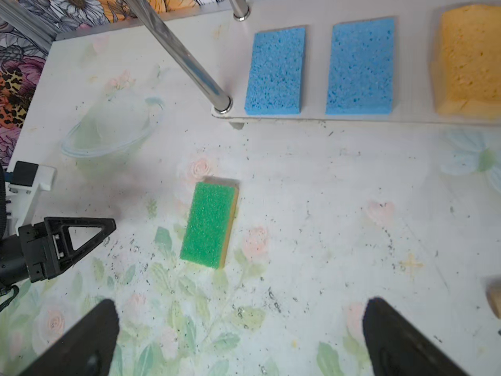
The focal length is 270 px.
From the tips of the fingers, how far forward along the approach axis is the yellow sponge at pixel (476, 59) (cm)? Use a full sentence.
Counting only the direction the gripper points, the yellow sponge at pixel (476, 59) is ahead of the jaw tips by 22 cm.
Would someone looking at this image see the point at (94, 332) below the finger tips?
Yes.
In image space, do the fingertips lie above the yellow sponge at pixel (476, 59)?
No.
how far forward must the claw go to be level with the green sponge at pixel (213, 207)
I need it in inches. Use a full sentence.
Along the gripper's pointing direction, the green sponge at pixel (213, 207) lies ahead of the fingertips by 11 in.
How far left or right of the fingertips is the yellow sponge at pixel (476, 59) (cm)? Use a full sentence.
The horizontal offset in the image from the tool tip to the yellow sponge at pixel (476, 59) is 24 cm right.
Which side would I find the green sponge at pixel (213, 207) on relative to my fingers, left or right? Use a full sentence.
From the hand's current position, the green sponge at pixel (213, 207) is to the left.
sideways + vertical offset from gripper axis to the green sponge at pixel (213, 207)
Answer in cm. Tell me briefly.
Move the gripper 4 cm left and 16 cm down.
